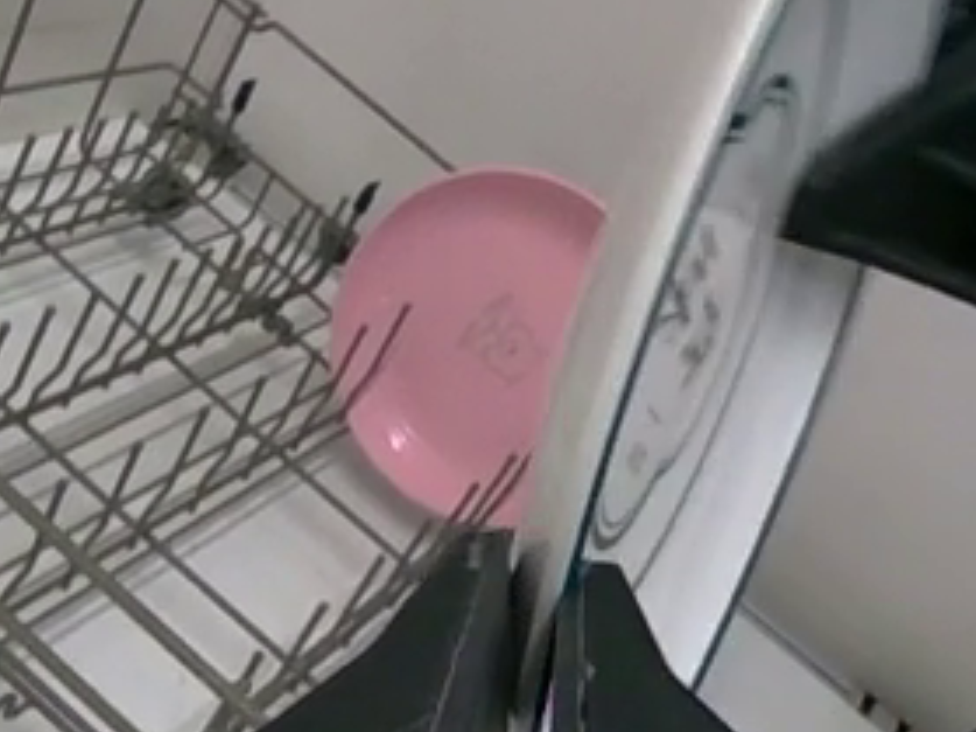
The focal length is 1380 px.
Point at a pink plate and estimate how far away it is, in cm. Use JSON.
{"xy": [463, 281], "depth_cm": 77.2}
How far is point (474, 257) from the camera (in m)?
0.768
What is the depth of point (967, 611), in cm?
92.8
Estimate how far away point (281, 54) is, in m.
1.002
